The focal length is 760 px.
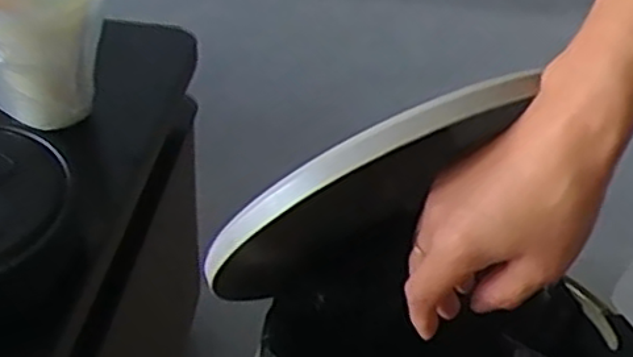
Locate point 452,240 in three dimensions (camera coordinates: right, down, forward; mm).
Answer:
(61, 28, 347)

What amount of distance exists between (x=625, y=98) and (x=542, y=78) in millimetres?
46

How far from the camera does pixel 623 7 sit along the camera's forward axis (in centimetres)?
32.2

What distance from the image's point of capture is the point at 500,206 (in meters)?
0.339

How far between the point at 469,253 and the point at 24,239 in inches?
10.19

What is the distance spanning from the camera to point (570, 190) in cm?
32.7

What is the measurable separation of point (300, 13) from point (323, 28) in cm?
6.1

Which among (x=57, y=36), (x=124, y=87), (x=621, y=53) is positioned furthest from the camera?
(x=124, y=87)

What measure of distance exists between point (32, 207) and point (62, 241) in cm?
3.1

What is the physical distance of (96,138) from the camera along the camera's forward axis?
0.641m

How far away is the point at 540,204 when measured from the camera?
330 mm

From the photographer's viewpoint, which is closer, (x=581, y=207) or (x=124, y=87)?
(x=581, y=207)

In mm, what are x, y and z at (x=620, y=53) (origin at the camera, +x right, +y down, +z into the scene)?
(125, -52, 319)

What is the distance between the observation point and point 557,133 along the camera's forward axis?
1.085 ft

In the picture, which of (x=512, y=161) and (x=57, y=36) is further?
(x=57, y=36)

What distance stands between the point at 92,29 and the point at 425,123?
0.310 meters

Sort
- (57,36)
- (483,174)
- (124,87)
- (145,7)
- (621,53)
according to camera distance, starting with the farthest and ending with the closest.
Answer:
(145,7)
(124,87)
(57,36)
(483,174)
(621,53)

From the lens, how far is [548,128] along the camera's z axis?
1.099ft

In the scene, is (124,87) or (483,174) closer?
(483,174)

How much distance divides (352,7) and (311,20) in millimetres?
156

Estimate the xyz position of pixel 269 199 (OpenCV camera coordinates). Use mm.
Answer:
(-23, 10, 368)

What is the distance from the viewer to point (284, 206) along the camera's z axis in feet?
1.176

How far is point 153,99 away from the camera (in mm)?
716
